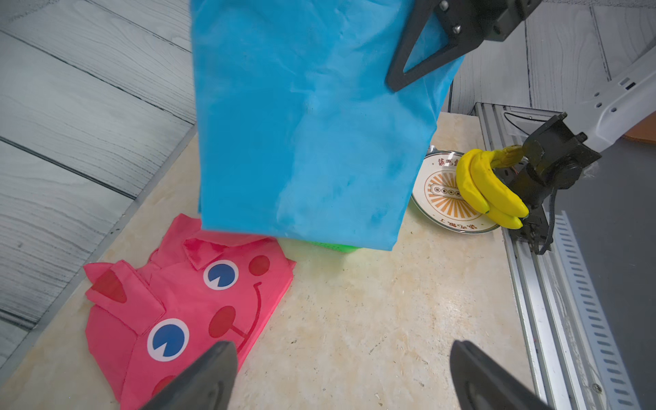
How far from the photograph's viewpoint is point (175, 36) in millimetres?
521

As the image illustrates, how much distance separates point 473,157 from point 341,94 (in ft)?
1.184

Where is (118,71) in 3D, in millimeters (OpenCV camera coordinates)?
(-413, -256, 437)

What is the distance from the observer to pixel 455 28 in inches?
7.10

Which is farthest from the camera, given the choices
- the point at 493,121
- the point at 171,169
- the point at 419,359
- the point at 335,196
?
the point at 493,121

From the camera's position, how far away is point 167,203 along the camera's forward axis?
0.443 metres

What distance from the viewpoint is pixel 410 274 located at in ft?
1.243

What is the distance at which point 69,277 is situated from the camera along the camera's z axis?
36.5 centimetres

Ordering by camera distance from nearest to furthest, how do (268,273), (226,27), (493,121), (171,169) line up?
1. (226,27)
2. (268,273)
3. (171,169)
4. (493,121)

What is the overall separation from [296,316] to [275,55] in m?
0.307

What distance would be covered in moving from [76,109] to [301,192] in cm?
43.4

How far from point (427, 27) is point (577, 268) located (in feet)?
1.455

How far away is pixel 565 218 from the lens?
43.3cm

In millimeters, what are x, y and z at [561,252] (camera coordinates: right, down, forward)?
(394, 61, 398)

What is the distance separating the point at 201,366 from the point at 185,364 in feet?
0.986

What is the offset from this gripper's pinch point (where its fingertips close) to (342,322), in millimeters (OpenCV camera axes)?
(12, 99, 244)

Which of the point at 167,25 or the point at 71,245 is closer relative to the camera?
the point at 71,245

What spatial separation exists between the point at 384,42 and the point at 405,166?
0.110m

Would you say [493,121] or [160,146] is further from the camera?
[493,121]

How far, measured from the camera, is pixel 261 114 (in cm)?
19.9

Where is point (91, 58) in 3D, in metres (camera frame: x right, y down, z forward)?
(-0.457, -0.275, 0.430)

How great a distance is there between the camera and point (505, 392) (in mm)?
64

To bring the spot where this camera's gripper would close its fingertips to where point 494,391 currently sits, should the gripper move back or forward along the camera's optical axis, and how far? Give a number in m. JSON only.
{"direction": "back", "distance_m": 0.029}

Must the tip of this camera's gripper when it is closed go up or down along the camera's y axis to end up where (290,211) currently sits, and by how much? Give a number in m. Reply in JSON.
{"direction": "up", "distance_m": 0.054}

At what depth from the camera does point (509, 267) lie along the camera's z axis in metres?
0.392

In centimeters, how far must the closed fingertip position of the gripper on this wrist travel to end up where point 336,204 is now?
17.0

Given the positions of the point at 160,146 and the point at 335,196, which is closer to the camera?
the point at 335,196
